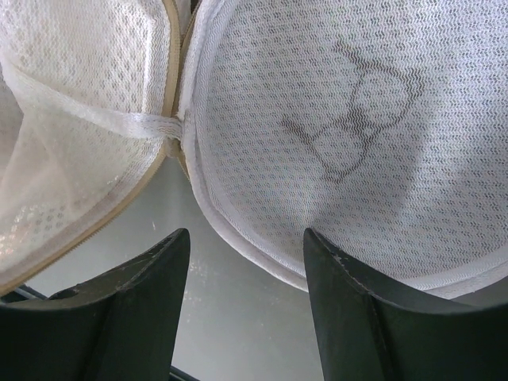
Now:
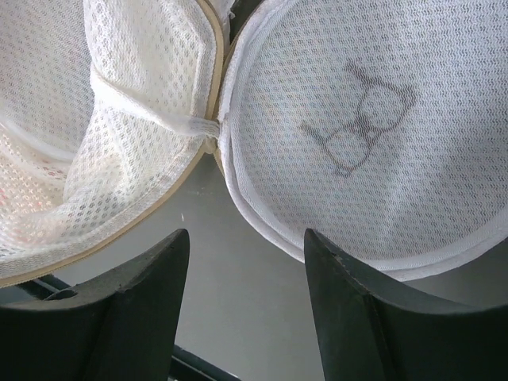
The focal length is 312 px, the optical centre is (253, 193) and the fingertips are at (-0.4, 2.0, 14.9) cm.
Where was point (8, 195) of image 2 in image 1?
out of view
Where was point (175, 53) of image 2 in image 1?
[116, 33]
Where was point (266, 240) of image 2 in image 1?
[243, 258]
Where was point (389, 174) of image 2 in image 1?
[390, 179]
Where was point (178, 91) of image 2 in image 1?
[124, 82]
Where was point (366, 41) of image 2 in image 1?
[361, 12]
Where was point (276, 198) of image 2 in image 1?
[256, 207]
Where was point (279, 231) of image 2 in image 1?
[259, 246]
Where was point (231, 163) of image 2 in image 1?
[199, 169]
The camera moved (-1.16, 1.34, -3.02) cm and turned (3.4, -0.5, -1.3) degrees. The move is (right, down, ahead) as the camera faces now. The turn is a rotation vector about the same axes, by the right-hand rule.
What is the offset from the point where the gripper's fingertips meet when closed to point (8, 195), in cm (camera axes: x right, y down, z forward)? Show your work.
Same point in image 1: out of view, so can't triangulate
Estimated depth ≈ 22.3 cm
Right of the camera ≈ -17.8 cm
Down from the camera ≈ 0.2 cm
Offset = (right, down, depth) - fingertips = (-17.8, 0.2, 22.3) - (-0.4, 2.0, 14.9) = (-17.4, -1.8, 7.4) cm
Between the fingers? no
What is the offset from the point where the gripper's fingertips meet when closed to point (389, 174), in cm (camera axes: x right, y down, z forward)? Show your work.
Same point in image 1: (390, 179)
Lens distortion: small
With the camera's turn undone = (390, 179) rotated by (-3.4, 0.5, 1.3) degrees = (393, 201)
Shift in y = 201 - 174 = 27 px
Pixels from centre = 201 - 193 = 8 px
Depth = (focal length × move down - pixels from centre × move ahead) / shift = (312 × 1.34 - 8 × (-3.02)) / 27 = (418.08 - (-24.16)) / 27 = 442.24 / 27 = 16.4 cm
Right of the camera = (x - centre x) × depth / focal length = (389 - 253) × 16.4 / 312 = 7.1 cm
Down from the camera = (y - centre y) × depth / focal length = (174 - 193) × 16.4 / 312 = -1.0 cm
Offset = (right, down, depth) - fingertips = (7.1, -1.0, 16.4) - (-0.4, 2.0, 14.9) = (7.5, -3.0, 1.5) cm
Between the fingers? no
